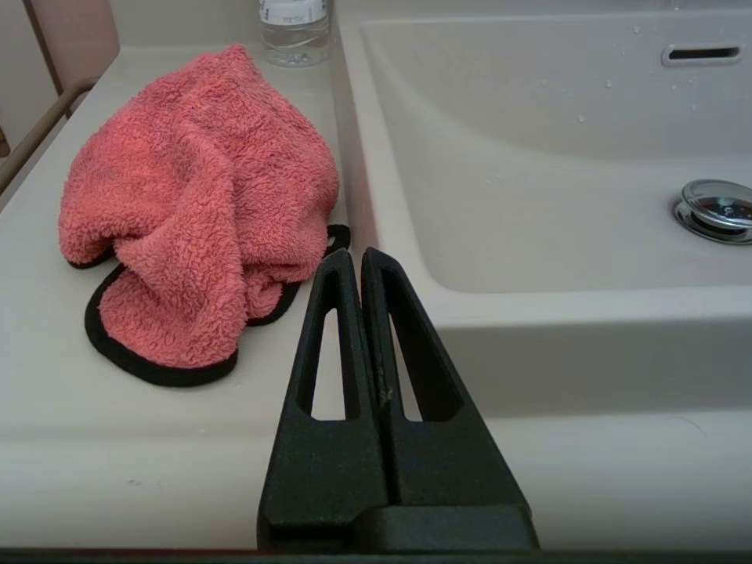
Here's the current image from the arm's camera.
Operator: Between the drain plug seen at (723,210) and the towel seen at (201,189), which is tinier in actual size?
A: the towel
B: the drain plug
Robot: B
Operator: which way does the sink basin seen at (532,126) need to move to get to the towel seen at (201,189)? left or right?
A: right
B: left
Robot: B
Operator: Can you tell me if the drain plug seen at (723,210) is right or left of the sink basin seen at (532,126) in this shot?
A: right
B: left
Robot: A
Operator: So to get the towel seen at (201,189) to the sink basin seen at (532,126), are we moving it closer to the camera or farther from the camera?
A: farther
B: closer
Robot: A
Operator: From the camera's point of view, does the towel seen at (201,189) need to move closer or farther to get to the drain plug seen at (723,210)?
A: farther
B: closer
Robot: A
